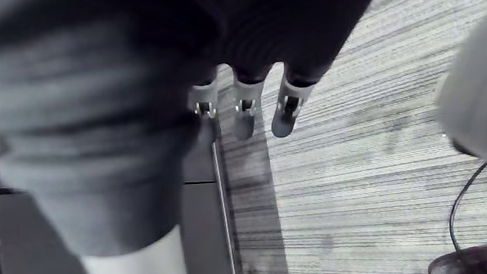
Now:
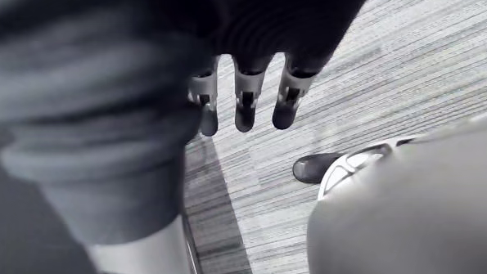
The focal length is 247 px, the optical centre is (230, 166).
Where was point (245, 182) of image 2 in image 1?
hidden
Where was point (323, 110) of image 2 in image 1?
[376, 41]
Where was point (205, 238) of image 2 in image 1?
[239, 169]
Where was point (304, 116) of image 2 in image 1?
[354, 48]
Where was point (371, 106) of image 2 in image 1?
[431, 36]
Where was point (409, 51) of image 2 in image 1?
out of view
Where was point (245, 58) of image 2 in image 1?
on the gripper
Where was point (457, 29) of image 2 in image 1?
out of view
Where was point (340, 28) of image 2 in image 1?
on the gripper
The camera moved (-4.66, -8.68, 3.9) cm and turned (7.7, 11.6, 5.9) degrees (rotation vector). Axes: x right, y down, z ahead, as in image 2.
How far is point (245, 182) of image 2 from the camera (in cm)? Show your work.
Match in image 1: hidden, so can't triangulate
Estimated depth ~ 65.8 cm
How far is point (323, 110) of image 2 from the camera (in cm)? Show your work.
Match in image 1: (376, 41)
Lens distortion: small
With the camera's turn undone = (376, 41) rotated by (-7.7, -11.6, -5.9) degrees = (299, 79)
Shift in y = 79 - 110 = -31 px
Pixels from centre = 79 - 166 = -87 px
Depth = (focal length * move down - pixels from centre * move ahead) / shift = (247 * (-8.68) - (-87) * 3.9) / (-31) = (-2143.96 - (-339.3)) / (-31) = -1804.66 / (-31) = 58.2 cm
